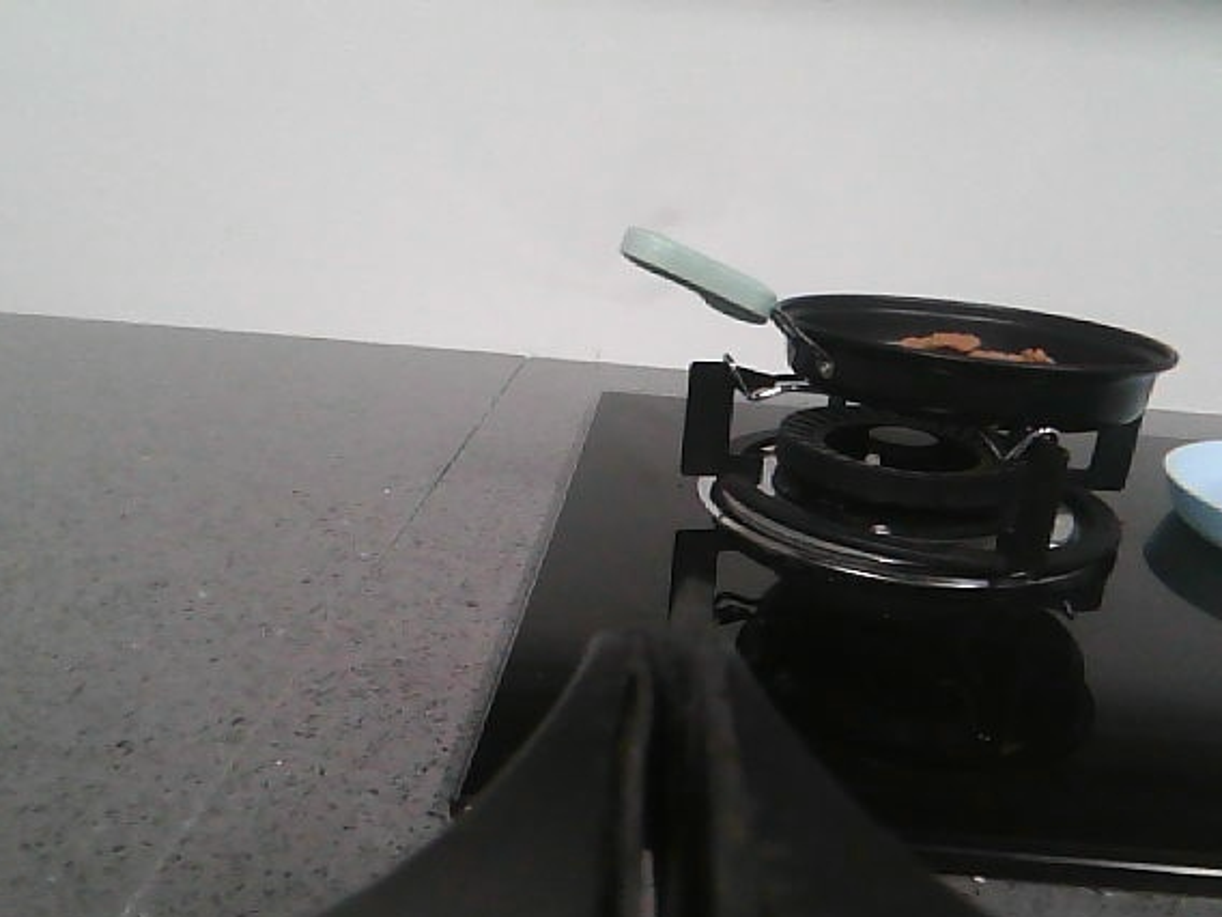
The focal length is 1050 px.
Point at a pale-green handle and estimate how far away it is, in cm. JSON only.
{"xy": [698, 276], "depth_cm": 38.7}
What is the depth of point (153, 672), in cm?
31.2
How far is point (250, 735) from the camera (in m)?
0.285
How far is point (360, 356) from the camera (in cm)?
69.8
